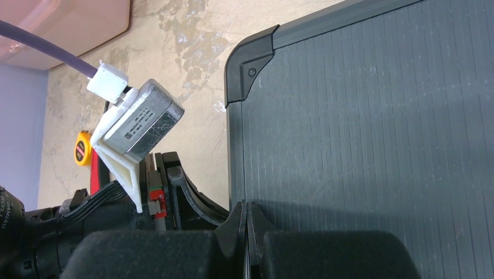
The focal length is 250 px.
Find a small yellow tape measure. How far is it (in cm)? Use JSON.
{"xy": [83, 152], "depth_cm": 47.1}
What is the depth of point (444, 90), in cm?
10.4
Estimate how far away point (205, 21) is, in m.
0.336
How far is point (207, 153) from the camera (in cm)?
31.8
